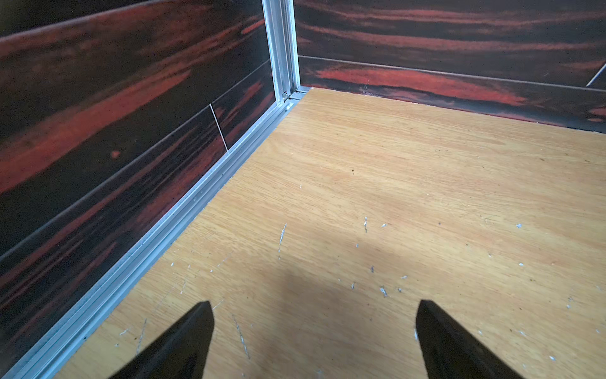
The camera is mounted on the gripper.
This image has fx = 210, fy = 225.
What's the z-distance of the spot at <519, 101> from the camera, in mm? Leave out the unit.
314
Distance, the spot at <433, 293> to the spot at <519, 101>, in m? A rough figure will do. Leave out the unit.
0.33
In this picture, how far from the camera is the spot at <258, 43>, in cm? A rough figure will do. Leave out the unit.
38
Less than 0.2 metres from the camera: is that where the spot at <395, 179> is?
Nope.
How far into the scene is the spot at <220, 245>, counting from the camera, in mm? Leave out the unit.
208
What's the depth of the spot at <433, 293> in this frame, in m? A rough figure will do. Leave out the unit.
0.17
